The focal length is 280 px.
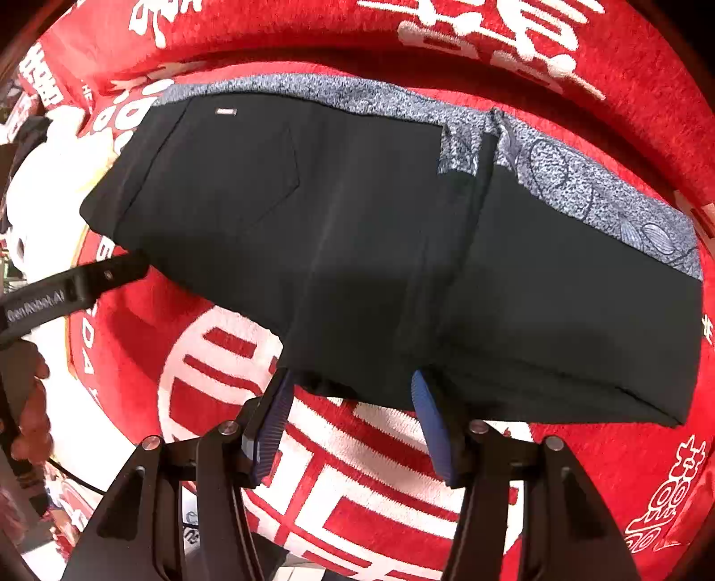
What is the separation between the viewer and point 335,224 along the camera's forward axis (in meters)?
0.150

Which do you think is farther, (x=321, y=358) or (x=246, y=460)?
(x=321, y=358)

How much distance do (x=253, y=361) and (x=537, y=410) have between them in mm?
176

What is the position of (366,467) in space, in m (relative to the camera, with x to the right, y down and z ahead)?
(0.008, 0.099, 0.145)

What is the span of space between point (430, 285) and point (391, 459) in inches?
4.05

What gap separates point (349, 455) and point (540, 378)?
11.8 centimetres

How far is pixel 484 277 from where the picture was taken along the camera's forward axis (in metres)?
0.120

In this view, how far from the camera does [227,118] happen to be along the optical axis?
6.54 inches

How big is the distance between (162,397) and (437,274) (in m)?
0.232

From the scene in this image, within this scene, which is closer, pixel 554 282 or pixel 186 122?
pixel 554 282

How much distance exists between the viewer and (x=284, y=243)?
161 mm

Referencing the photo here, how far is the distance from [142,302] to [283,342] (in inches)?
5.77

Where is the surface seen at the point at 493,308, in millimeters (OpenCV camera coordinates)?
(65, 2, 117)

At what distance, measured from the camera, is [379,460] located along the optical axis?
144mm

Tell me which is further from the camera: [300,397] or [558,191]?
[300,397]

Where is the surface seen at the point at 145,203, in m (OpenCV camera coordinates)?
(-0.184, -0.089, 0.178)

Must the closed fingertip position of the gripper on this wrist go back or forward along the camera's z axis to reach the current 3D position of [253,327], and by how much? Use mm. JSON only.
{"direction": "forward", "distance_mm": 43}

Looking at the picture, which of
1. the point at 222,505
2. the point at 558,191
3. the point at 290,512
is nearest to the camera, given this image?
the point at 222,505

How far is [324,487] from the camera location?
0.491 feet

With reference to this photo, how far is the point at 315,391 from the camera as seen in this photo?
0.148 m

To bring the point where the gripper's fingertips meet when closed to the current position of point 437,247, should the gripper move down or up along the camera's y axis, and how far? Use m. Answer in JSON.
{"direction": "up", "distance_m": 0.064}

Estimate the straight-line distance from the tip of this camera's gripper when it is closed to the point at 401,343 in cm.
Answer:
2.9

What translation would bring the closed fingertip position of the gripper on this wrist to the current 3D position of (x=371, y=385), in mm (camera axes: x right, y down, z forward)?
(8, 6, 11)

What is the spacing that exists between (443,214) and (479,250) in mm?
28

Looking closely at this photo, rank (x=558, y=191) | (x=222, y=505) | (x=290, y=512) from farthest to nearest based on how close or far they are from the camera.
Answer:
1. (x=290, y=512)
2. (x=558, y=191)
3. (x=222, y=505)

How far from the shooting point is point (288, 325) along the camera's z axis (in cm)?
16.1

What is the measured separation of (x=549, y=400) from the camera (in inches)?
4.47
